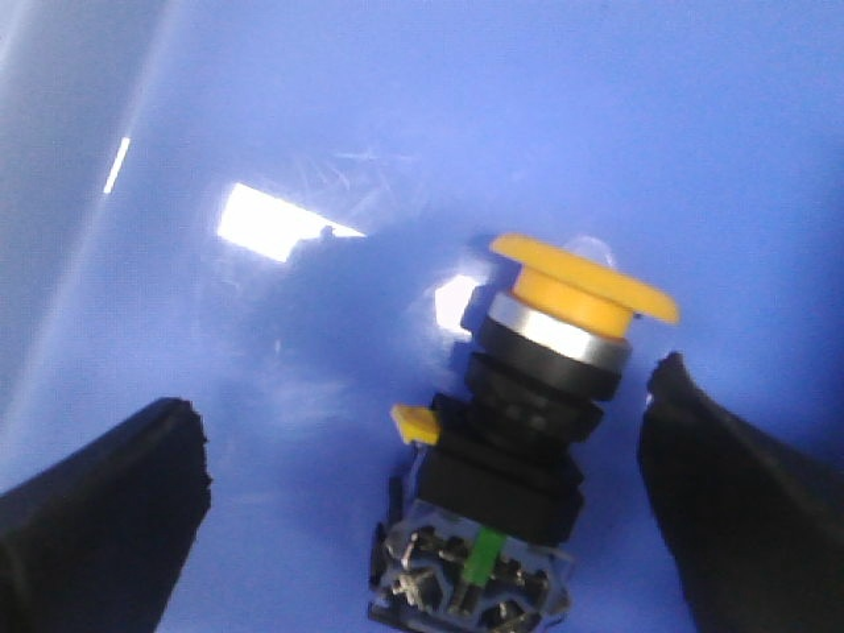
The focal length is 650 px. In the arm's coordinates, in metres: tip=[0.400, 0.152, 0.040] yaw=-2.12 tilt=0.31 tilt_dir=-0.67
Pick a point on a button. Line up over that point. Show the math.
Button: at (484, 555)
Spot straight below the gripper: (419, 471)
Gap right in the picture ≈ 0.012 m
Gap up in the picture ≈ -0.015 m
Picture right, in the arm's axes = (cos(yaw), sin(yaw)) = (cos(-2.12), sin(-2.12)) = (-0.522, -0.853)
Picture up, in the arm's axes = (-sin(yaw), cos(yaw)) = (0.853, -0.522)
Move = gap right × picture right + gap up × picture up = 0.012 × (-0.522, -0.853) + (-0.015) × (0.853, -0.522) = (-0.019, -0.002) m
New position = tip + move = (0.400, 0.152) + (-0.019, -0.002) = (0.381, 0.150) m
Distance to move = √((-0.019)² + (-0.002)²) = 0.019 m
Lined up already (within 0.02 m)? 0.019 < 0.02, so yes
